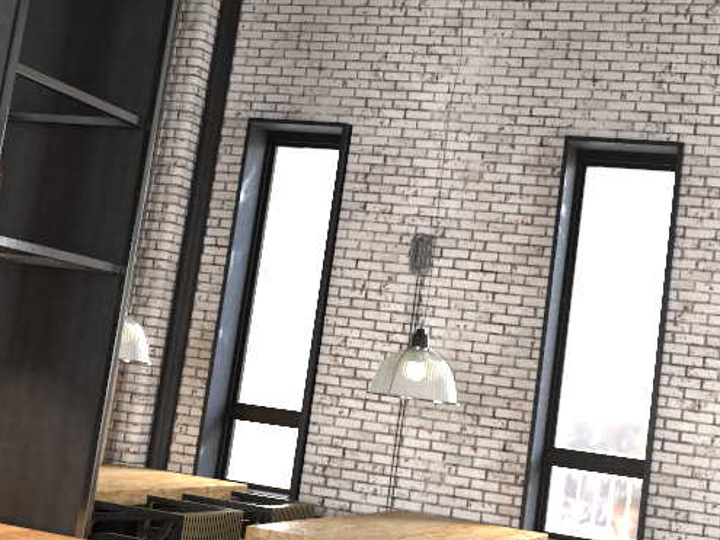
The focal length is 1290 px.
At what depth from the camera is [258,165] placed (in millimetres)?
9705

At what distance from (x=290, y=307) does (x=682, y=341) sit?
9.73 ft

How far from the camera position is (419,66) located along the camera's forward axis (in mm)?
9156

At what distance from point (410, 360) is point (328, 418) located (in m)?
2.03

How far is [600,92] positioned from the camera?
28.3ft

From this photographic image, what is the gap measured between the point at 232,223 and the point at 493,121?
6.80 feet

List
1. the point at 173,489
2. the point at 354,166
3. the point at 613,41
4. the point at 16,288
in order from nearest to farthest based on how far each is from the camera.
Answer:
the point at 16,288 → the point at 173,489 → the point at 613,41 → the point at 354,166

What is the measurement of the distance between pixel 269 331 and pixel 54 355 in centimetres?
411

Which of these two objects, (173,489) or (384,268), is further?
(384,268)

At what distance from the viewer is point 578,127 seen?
8.64 meters

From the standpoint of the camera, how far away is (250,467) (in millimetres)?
9580

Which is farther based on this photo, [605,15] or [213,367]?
[213,367]

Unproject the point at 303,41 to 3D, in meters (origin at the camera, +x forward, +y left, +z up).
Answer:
(9.55, 0.42, 1.70)

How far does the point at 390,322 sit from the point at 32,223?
368cm

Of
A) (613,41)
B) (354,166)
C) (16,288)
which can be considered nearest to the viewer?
(16,288)

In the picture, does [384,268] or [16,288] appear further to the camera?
[384,268]

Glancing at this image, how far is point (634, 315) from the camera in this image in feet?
28.3

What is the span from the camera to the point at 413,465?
8.78 m

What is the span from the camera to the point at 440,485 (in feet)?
28.5

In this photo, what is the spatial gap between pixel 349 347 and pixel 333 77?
198 cm

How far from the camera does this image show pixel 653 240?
865 cm

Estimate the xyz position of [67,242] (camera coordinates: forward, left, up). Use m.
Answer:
(5.66, 1.25, 0.12)

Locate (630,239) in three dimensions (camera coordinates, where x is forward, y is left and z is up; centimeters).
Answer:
(871, -185, 21)
